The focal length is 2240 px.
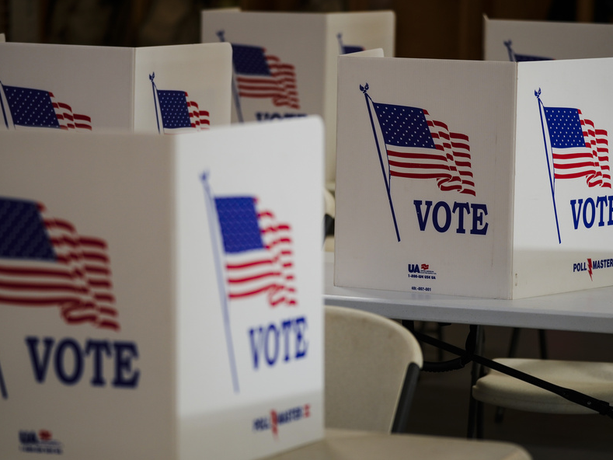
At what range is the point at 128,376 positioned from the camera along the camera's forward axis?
2.22 meters

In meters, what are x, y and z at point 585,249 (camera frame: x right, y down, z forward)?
(0.53, 0.04, 4.25)

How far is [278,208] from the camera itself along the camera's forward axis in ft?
7.70

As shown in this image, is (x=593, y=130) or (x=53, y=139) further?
(x=593, y=130)

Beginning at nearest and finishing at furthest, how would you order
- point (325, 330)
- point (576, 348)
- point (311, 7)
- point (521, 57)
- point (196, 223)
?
point (196, 223)
point (325, 330)
point (521, 57)
point (576, 348)
point (311, 7)

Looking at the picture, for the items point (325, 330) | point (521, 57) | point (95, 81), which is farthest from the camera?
point (521, 57)

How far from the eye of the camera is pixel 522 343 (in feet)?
27.9

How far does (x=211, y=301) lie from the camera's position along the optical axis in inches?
88.1

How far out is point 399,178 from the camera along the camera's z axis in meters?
4.09

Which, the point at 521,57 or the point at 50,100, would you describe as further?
the point at 521,57

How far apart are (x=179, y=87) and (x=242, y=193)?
8.78ft

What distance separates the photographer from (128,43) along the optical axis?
1307cm

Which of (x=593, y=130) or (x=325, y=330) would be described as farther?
(x=593, y=130)

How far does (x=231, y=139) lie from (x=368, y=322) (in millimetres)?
818

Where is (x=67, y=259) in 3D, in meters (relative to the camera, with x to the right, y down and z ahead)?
(-0.24, 0.03, 2.21)

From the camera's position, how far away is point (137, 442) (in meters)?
2.24

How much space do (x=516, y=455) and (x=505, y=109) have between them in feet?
5.03

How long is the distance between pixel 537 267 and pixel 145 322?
1968mm

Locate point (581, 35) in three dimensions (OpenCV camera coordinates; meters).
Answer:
(0.82, -0.58, 6.66)

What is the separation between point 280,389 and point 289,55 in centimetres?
484

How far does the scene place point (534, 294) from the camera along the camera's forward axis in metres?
4.09

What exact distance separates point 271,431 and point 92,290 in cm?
32

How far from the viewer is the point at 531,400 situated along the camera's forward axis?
4721mm
